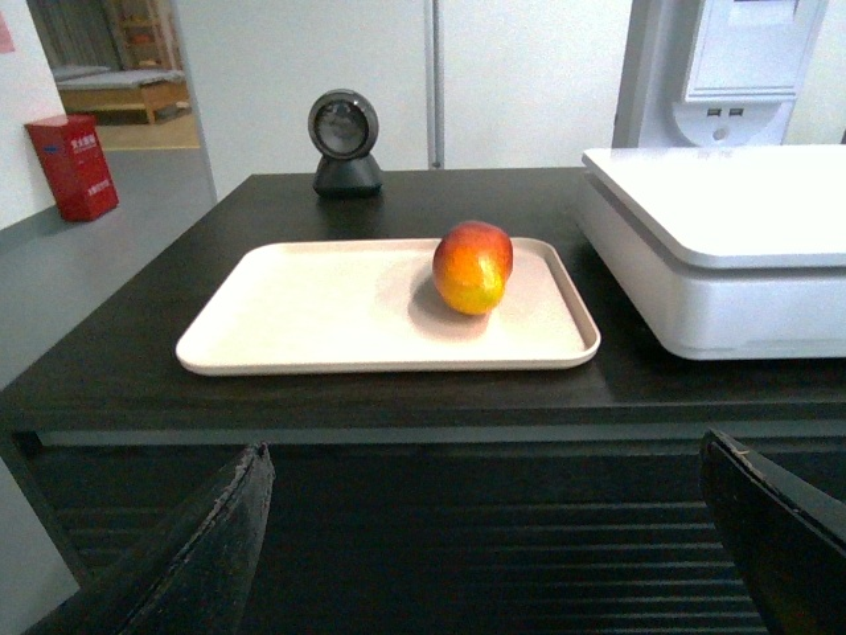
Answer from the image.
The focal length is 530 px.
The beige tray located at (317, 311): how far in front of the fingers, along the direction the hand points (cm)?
~31.3 centimetres.
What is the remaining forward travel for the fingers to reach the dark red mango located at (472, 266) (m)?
~0.289 metres.
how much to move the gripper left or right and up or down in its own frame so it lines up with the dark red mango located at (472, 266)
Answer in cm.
Right 2.1 centimetres; down 9.2 centimetres.
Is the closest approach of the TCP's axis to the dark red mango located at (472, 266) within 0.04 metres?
No.
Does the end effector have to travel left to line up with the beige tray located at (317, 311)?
Yes.
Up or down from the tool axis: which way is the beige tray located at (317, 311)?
Down.
